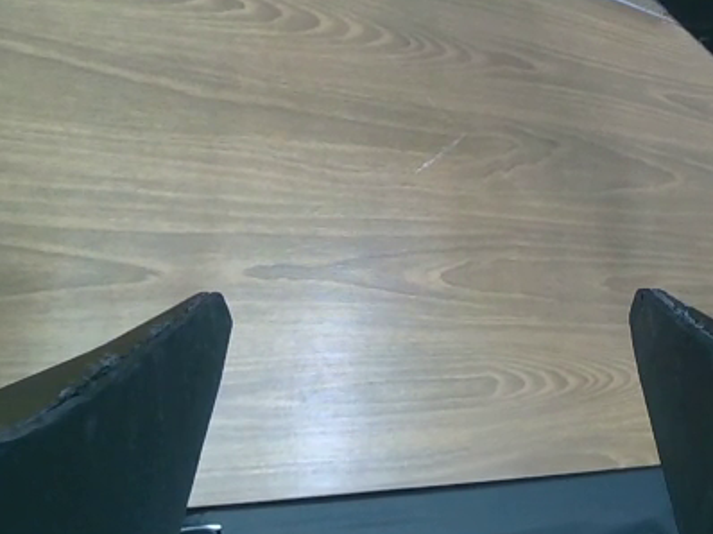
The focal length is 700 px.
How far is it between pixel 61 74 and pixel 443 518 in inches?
14.22

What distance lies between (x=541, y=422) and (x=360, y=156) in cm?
23.9

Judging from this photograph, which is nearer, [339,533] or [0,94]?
[0,94]

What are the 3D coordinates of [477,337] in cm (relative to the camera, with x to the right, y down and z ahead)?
(8.7, 5.0, 49.6)

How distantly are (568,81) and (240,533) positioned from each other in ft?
1.307

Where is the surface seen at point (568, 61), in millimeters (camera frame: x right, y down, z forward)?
(170, -164, 537)

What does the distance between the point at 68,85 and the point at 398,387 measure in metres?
0.268

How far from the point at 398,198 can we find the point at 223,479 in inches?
8.06

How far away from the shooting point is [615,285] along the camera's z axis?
0.551 metres

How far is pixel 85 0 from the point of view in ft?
1.297

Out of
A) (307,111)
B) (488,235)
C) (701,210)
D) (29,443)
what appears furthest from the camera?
(701,210)

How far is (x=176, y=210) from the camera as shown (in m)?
0.414

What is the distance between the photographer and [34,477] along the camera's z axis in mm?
85

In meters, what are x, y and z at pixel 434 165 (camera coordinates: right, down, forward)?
(0.055, -0.071, 0.485)

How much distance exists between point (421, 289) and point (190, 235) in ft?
0.514

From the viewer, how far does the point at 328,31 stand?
454mm

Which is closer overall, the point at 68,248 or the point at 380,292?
the point at 68,248

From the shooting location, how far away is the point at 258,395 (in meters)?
0.432

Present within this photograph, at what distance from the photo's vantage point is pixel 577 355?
0.533 m

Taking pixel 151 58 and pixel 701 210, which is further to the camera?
pixel 701 210

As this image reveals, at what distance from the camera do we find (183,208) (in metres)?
0.416

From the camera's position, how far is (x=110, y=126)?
40.0 cm

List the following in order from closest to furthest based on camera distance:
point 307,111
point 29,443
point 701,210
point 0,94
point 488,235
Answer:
point 29,443 < point 0,94 < point 307,111 < point 488,235 < point 701,210
